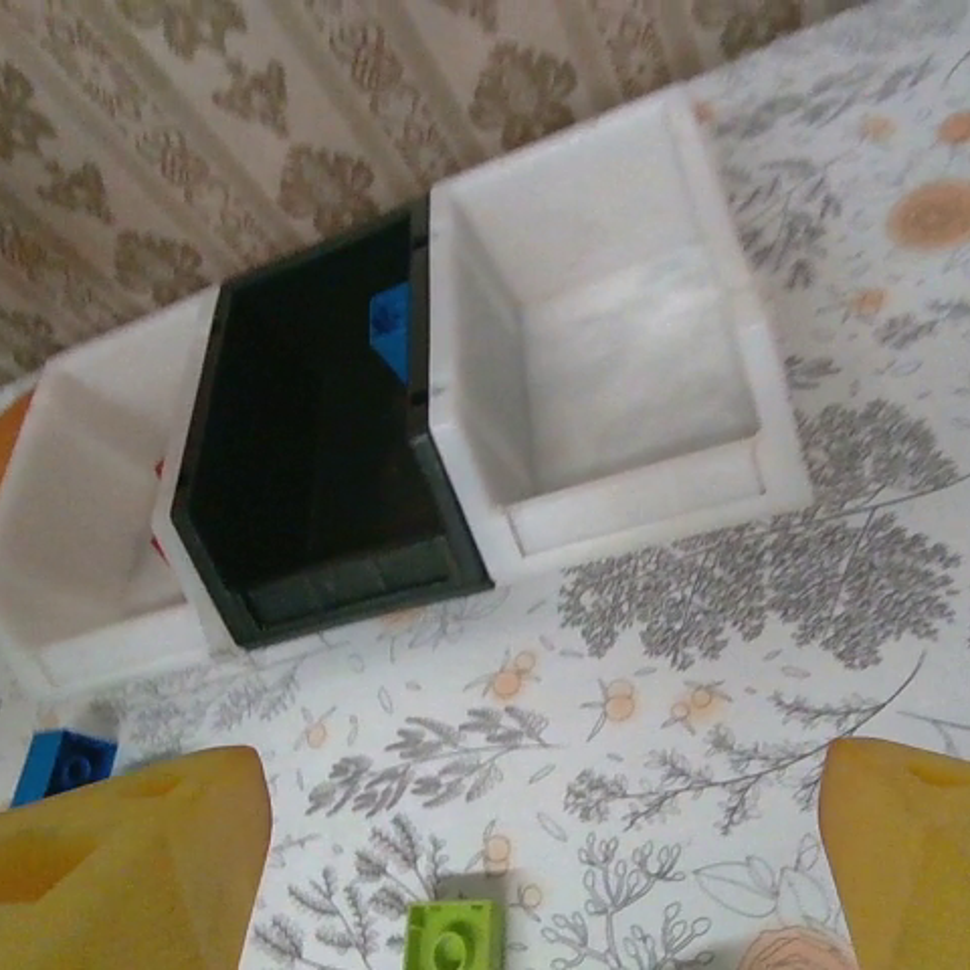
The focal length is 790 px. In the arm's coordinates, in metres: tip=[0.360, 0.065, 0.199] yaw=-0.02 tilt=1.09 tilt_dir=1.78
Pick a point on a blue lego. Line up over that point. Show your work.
Blue lego: at (65, 758)
Spot straight below the gripper: (796, 925)
Error right in the picture ≈ -0.303 m
Error up in the picture ≈ 0.080 m
Picture right, in the arm's axes = (cos(yaw), sin(yaw)) = (cos(-0.02), sin(-0.02)) = (1.000, -0.020)
Picture up, in the arm's axes = (-sin(yaw), cos(yaw)) = (0.020, 1.000)
Move = error right · picture right + error up · picture up = -0.303 · (1.000, -0.020) + 0.080 · (0.020, 1.000) = (-0.301, 0.086) m
Target = tip + move = (0.360, 0.065) + (-0.301, 0.086) = (0.059, 0.151) m
Length of the move = √((-0.301)² + 0.086²) = 0.313 m
Lined up before moving (within 0.02 m)? 0.313 ≥ 0.02, so no
